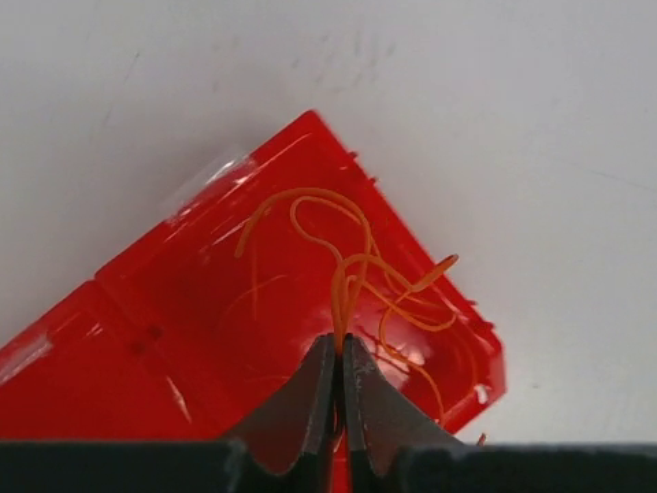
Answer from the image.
Which object, the spot at (x=7, y=447) or the spot at (x=331, y=360), has more distance to the camera? Format: JSON
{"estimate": "spot at (x=331, y=360)"}

camera to the spot at (x=638, y=11) distance pls
(in cm) No need to be exact. Format: JSON
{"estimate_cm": 34}

what is distance of the spot at (x=498, y=169) to the camera
(in cm) No need to be exact. Format: JSON
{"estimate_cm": 33}

20 cm: is the spot at (x=550, y=418) farther than that from the camera? Format: JSON
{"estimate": true}

Measure how far the spot at (x=63, y=56) and the spot at (x=440, y=382) are from each other. (in cm) No need to be exact. Format: JSON
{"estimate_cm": 28}

How distant is the spot at (x=638, y=11) from the spot at (x=498, y=169), in cm? No need to be exact. Format: JSON
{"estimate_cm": 14}

Estimate the distance between the camera and the spot at (x=440, y=382). (in cm) No need to be exact. Format: JSON
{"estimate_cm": 28}

